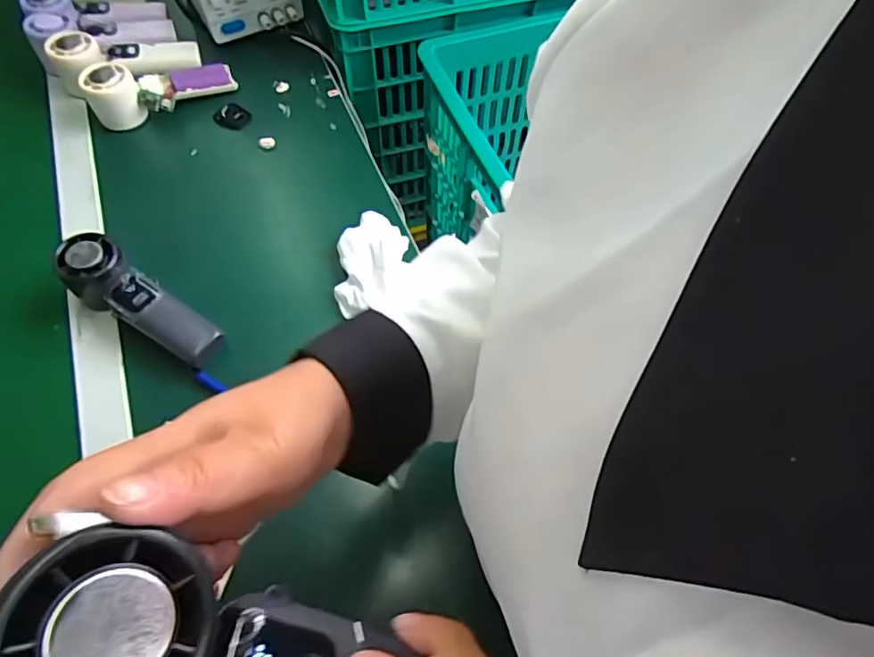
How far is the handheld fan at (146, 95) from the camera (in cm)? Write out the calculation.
Endpoints: (78, 86), (238, 86)
Physical size ≈ 19.0 cm
Size in pixels = 238 − 78 = 160 px
Focal length ≈ 540 px
Distance = focal length × physical size ÷ size in pixels = 540 × 19.0 ÷ 160 = 64.1 cm
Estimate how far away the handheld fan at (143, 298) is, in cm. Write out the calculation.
Endpoints: (61, 242), (202, 358)
Physical size ≈ 17.0 cm
Size in pixels = √((202 − 61)² + (358 − 242)²) = 183 px
Distance = focal length × physical size ÷ size in pixels = 540 × 17.0 ÷ 183 = 50.2 cm
